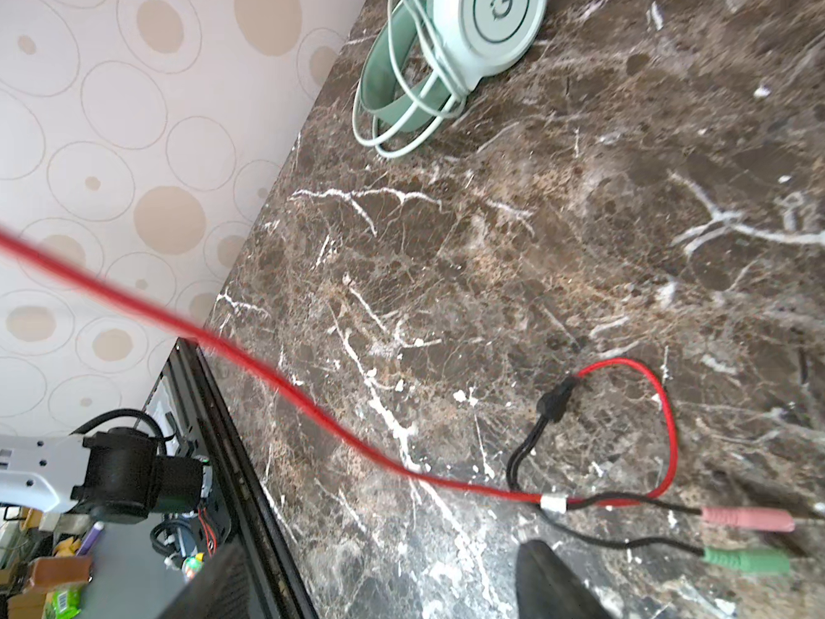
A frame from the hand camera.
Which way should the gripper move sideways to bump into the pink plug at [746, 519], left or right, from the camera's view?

Right.

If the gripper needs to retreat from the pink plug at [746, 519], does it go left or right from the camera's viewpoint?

Left.

